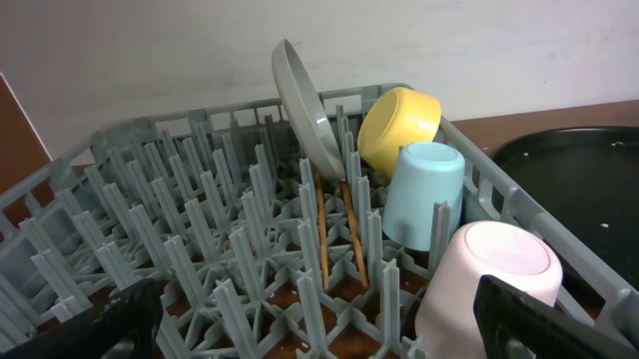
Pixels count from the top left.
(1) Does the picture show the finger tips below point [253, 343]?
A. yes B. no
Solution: B
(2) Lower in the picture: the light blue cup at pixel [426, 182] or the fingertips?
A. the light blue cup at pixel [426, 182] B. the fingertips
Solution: B
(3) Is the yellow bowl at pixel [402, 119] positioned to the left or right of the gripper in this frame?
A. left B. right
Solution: B
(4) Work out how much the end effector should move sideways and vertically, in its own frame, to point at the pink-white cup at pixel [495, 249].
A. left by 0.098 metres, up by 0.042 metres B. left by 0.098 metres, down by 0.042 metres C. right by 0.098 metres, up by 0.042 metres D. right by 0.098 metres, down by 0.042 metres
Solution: D
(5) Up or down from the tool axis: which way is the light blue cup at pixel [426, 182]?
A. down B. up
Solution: A
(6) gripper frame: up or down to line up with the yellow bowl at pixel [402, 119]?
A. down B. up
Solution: A
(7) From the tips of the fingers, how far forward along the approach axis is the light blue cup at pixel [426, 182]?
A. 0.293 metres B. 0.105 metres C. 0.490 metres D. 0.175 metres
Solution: D
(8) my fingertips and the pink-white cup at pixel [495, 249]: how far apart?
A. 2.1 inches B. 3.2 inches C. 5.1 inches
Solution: C
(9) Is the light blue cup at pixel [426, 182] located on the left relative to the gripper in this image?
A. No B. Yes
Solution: A
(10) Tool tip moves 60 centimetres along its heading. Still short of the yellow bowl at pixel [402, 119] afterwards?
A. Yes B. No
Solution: B
